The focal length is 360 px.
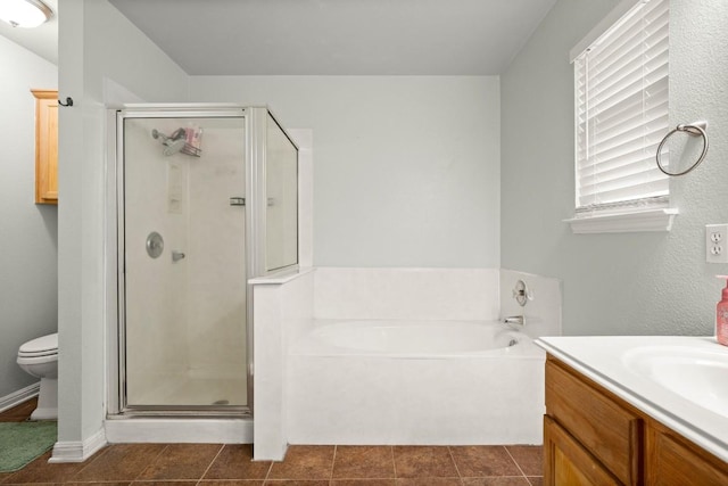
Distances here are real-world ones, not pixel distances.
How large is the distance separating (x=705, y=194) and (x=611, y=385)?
74 cm

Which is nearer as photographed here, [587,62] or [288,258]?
[587,62]

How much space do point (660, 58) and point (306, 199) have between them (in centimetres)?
210

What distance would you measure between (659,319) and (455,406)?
98 centimetres

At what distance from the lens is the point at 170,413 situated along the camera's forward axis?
192 centimetres

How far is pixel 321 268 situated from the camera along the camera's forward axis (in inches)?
108

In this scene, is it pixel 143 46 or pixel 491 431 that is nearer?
pixel 491 431

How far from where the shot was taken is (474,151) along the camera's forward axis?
8.90ft

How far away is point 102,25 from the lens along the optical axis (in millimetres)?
1849

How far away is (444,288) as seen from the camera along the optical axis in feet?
8.89

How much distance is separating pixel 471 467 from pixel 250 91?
2780 mm

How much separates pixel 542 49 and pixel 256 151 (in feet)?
5.59

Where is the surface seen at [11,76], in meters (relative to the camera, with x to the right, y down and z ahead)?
(-2.27, -1.07, 2.33)

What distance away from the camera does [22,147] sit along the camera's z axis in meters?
2.39

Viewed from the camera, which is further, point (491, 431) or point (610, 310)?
point (491, 431)

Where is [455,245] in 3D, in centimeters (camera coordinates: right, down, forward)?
(69, 2, 273)

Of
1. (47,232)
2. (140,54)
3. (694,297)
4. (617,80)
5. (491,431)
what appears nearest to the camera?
(694,297)

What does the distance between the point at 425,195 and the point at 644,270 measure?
5.31 feet

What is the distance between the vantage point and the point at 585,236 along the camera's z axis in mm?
1622

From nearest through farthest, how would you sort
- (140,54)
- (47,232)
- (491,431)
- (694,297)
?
(694,297) < (491,431) < (140,54) < (47,232)

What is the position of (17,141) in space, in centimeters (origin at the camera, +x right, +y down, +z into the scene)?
(-227, -66, 236)

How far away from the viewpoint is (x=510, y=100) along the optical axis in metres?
2.51

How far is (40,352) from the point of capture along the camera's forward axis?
201 cm
